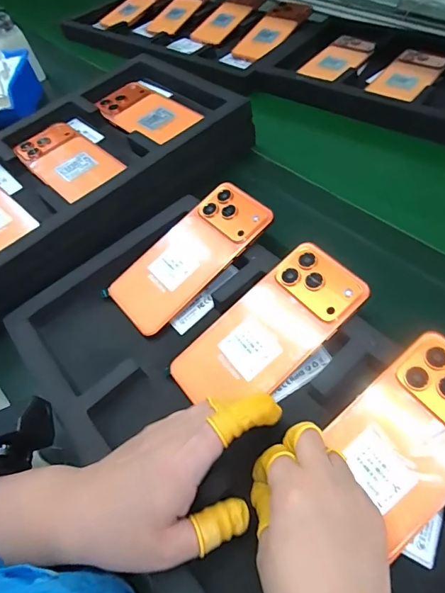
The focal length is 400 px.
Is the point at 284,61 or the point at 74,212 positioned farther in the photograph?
the point at 284,61

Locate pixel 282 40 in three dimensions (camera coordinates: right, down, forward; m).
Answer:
(0.103, -0.438, 0.645)

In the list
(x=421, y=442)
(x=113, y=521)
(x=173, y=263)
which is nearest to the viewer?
(x=113, y=521)

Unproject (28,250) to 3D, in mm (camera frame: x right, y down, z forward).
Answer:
(-181, -45, 384)

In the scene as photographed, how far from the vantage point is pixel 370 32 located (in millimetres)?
621

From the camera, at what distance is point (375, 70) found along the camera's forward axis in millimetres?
580

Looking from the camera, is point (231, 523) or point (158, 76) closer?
point (231, 523)

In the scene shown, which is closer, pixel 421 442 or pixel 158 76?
pixel 421 442

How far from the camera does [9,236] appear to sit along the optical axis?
40.9 centimetres

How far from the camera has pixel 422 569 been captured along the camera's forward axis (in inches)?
9.64

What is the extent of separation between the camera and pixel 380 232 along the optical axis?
0.406 meters

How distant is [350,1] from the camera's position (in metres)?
0.757

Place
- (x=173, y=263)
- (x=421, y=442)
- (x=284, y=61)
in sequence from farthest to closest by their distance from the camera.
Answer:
(x=284, y=61) → (x=173, y=263) → (x=421, y=442)

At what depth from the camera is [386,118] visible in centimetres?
51.6

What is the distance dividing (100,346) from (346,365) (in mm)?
220

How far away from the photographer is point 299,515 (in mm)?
215

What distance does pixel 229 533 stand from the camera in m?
0.246

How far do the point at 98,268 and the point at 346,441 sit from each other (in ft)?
0.892

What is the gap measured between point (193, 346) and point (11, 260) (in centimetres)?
19.1

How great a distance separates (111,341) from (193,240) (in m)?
0.121

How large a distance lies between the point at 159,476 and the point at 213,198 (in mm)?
261

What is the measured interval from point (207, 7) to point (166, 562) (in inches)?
34.64

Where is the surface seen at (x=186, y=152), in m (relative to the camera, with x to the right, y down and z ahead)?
(-0.040, -0.161, 0.435)
